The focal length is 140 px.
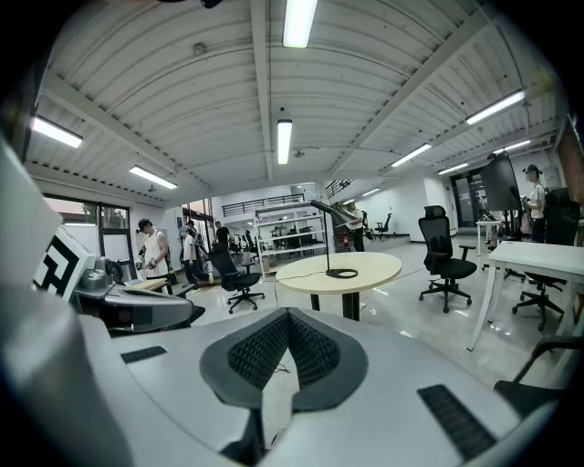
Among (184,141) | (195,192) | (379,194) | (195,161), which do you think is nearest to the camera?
(184,141)

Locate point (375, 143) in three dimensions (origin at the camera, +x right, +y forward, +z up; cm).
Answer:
(209.5, 267.9, 231.1)

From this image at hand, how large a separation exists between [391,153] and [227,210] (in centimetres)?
651.2

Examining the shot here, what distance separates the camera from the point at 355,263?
1106 mm

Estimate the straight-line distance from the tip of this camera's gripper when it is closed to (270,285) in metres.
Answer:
3.073

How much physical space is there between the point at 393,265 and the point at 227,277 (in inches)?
82.80

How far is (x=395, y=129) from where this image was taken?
2049 mm

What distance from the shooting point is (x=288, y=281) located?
925 millimetres

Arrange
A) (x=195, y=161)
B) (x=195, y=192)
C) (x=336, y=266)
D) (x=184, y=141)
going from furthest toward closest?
(x=195, y=192), (x=195, y=161), (x=184, y=141), (x=336, y=266)

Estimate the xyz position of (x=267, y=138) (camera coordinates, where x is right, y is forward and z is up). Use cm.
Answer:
(-36.8, 202.8, 168.9)

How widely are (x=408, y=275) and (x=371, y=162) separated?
352.4cm

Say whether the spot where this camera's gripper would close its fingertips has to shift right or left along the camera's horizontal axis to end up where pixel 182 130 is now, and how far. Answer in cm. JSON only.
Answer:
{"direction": "left", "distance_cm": 169.0}

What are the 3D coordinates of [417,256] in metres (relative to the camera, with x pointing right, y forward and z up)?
(3.431, 2.928, -0.500)

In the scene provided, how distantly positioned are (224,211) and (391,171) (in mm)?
6915

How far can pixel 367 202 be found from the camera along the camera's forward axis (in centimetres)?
604.3

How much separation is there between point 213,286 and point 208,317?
1715 millimetres

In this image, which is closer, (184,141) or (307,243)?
(184,141)

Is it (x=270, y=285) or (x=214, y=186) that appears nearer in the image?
(x=270, y=285)

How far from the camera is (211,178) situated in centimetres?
343.1

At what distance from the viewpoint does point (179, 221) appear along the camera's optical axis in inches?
191.11

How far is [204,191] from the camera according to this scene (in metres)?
3.959

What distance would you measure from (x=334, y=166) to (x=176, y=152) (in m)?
4.000

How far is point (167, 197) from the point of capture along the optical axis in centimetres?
371.9

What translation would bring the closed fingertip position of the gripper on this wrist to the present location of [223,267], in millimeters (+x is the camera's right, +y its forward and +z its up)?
(-1102, 2051, -441)

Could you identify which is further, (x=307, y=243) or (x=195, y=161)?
(x=307, y=243)

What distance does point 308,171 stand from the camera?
13.503 feet

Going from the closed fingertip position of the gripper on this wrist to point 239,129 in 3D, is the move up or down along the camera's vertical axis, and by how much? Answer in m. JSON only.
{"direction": "up", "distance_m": 1.899}
